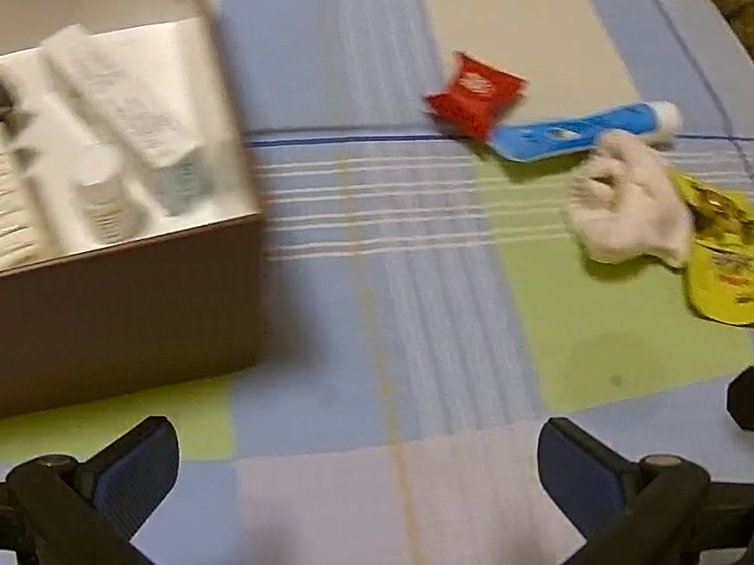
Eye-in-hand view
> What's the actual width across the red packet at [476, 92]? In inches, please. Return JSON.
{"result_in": 1.6}
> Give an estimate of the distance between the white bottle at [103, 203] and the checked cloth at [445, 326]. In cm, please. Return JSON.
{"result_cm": 17.3}
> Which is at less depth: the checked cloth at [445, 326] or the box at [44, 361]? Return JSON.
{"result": "box"}
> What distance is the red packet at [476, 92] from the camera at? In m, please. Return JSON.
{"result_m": 0.365}
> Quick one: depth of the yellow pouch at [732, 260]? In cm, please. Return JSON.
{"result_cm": 34.8}
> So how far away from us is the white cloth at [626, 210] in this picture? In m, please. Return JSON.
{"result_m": 0.312}
